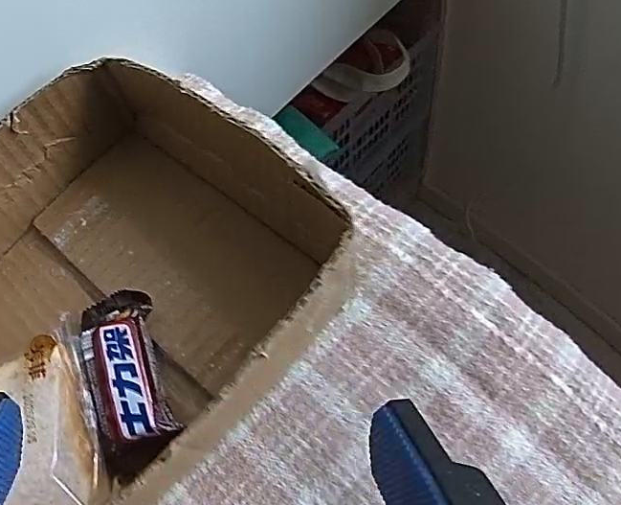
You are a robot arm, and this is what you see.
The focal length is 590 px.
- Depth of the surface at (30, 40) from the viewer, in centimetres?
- about 26.1 cm
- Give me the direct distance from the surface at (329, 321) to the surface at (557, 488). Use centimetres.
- about 12.8 cm
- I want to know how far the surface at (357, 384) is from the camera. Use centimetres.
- about 25.3 cm
